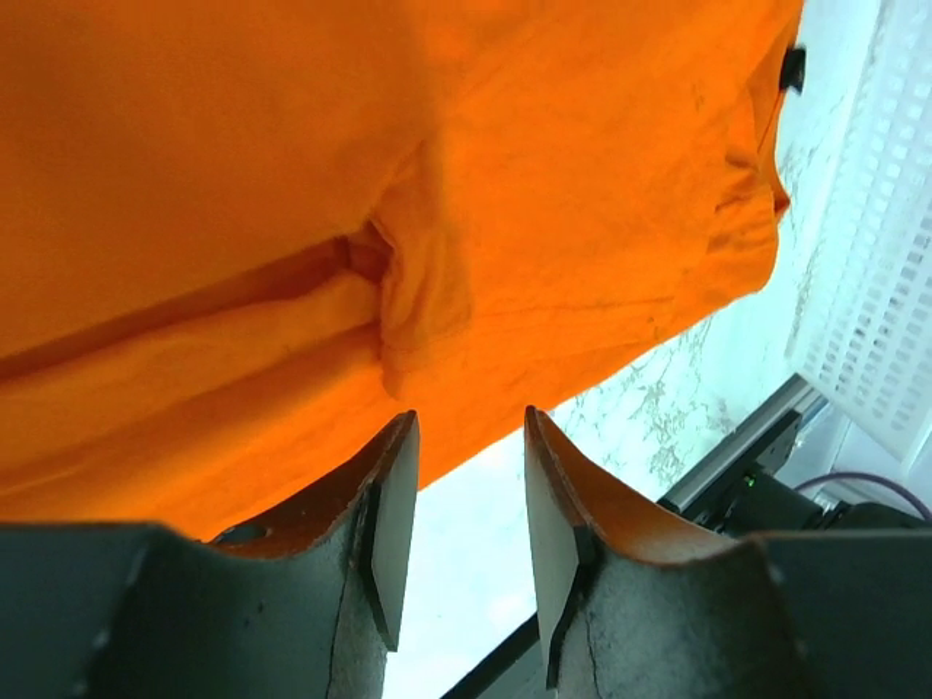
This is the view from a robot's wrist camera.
**For lining up with the white perforated basket at (862, 341), which lateral direction is correct for the gripper?**
right

**For moving the orange cloth at (280, 210) to the white perforated basket at (862, 341), state the direction in the image: up or down.**
down

**Which way must the orange cloth at (280, 210) move to reach the white perforated basket at (862, 341), left or right?**
right

**Camera-relative depth: does the orange cloth at (280, 210) move closer or farther to get to the white perforated basket at (862, 341)?**
farther

